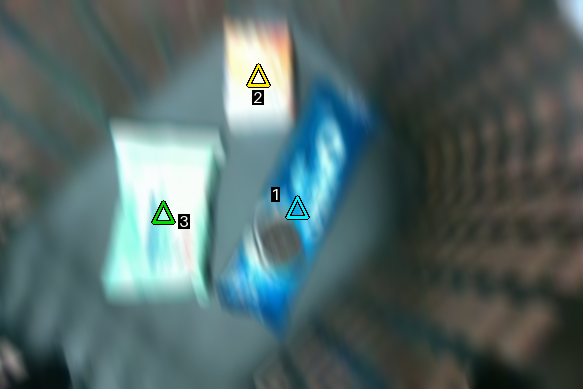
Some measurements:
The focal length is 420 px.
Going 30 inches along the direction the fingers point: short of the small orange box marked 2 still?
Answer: no
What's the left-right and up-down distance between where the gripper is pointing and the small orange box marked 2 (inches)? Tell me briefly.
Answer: Move the gripper 0.3 inches to the left and 1.4 inches up.
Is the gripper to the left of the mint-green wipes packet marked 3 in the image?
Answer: no
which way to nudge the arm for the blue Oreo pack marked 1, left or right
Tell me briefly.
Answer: From what I can see, right.
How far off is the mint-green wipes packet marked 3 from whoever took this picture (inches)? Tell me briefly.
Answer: About 13.2 inches from the camera.
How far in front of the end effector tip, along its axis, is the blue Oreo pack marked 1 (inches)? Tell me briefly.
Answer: Around 9.9 inches forward.
